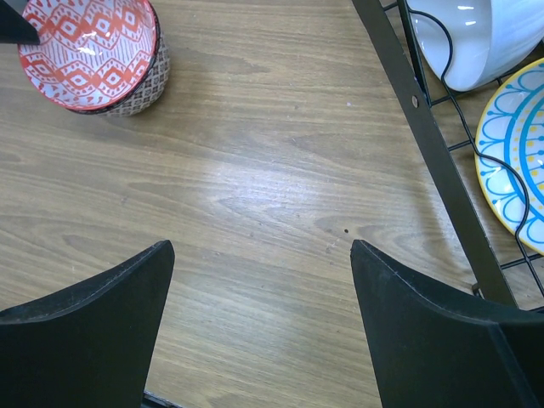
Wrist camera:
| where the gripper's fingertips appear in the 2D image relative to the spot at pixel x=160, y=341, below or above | above |
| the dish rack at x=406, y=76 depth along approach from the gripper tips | 5 inches |
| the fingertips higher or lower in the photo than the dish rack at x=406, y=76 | lower |
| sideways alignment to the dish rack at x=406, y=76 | right by 4 inches |
